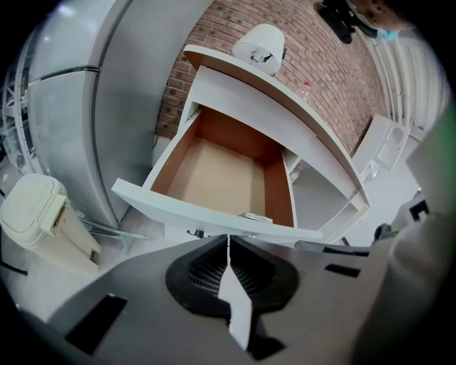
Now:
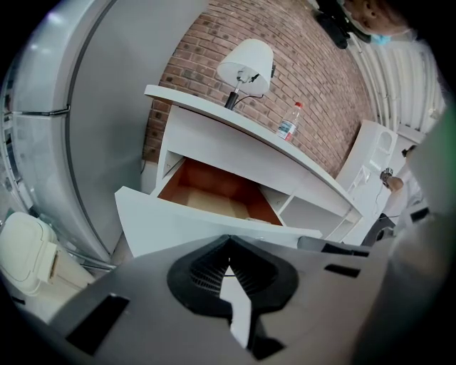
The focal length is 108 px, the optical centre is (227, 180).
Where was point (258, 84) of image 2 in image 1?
[271, 64]
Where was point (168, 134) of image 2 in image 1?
[194, 88]
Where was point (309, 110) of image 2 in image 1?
[320, 97]
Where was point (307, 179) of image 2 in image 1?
[313, 142]
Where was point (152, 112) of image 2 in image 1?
[167, 89]
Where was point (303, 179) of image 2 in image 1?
[310, 141]
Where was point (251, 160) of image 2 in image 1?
[264, 114]
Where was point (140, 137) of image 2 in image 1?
[154, 112]
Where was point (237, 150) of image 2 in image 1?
[252, 104]
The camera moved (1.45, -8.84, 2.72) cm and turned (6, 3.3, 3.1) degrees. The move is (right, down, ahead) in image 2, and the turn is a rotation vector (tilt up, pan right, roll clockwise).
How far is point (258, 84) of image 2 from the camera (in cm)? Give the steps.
In image 1: (271, 64)
Lens distortion: too large to triangulate
Estimated depth ≈ 37.1 cm
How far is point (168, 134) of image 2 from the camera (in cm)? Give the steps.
In image 1: (194, 88)
Lens distortion: too large to triangulate
Estimated depth ≈ 16.7 cm
